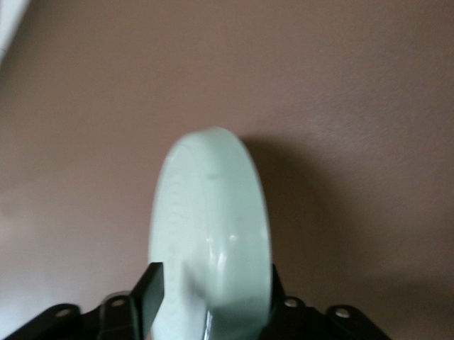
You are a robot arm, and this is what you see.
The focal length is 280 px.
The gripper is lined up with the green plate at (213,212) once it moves 0 cm right and 5 cm up.
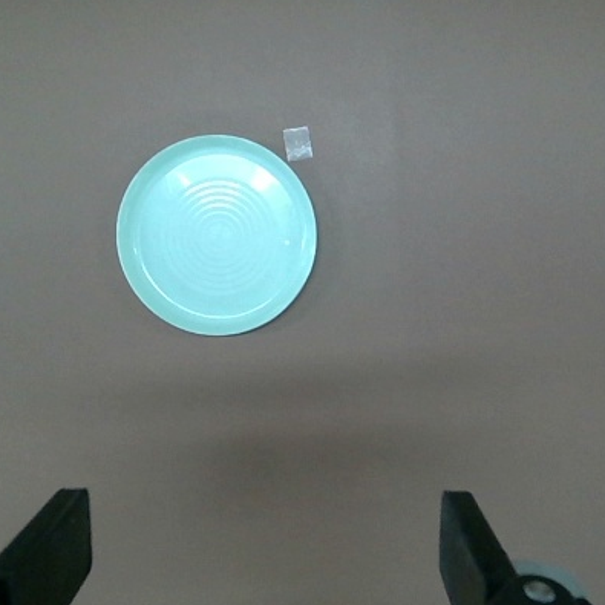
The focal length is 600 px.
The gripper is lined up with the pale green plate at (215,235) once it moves 7 cm left and 7 cm up.
